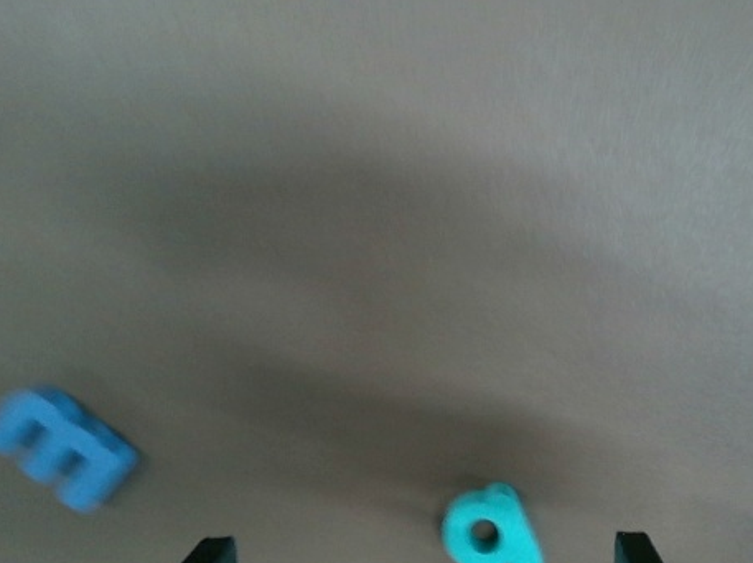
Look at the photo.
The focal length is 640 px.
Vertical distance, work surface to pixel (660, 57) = 0 mm
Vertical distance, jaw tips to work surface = 34 mm
